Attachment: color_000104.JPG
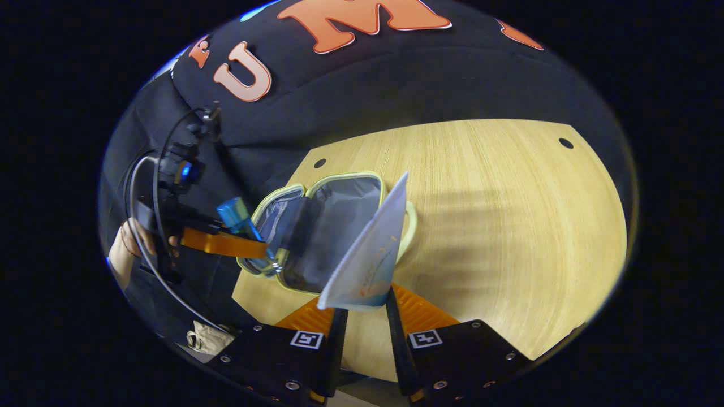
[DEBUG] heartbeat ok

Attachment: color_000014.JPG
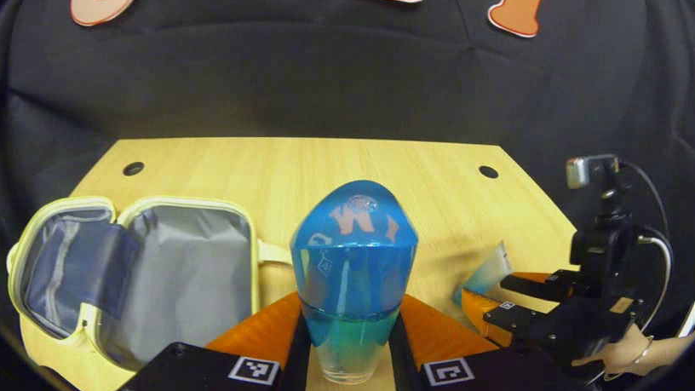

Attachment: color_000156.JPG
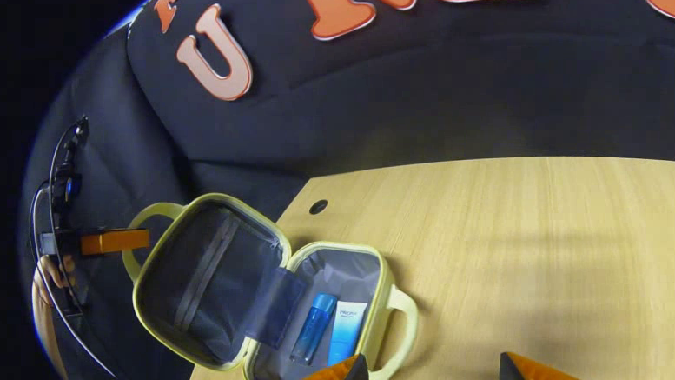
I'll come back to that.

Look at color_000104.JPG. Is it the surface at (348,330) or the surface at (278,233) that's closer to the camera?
Going with the surface at (348,330).
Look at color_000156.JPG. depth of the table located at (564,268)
I'd say 278 millimeters.
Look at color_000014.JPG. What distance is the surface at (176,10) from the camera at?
It's 304 millimeters away.
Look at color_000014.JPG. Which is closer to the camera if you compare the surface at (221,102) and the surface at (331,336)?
The surface at (331,336) is nearer.
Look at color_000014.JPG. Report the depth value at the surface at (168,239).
The depth is 318 millimeters.
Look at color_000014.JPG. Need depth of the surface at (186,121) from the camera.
I'd estimate 523 millimeters.
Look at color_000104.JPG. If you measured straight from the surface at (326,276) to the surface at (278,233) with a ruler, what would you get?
Around 199 millimeters, point to point.
